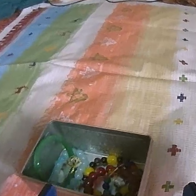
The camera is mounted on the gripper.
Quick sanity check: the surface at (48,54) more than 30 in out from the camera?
nope
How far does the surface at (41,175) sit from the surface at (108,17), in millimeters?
528 mm
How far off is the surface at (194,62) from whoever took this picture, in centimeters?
43.2 cm
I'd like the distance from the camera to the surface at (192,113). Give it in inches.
13.2 in
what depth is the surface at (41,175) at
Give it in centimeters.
26.6 cm
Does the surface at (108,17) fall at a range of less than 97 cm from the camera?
yep
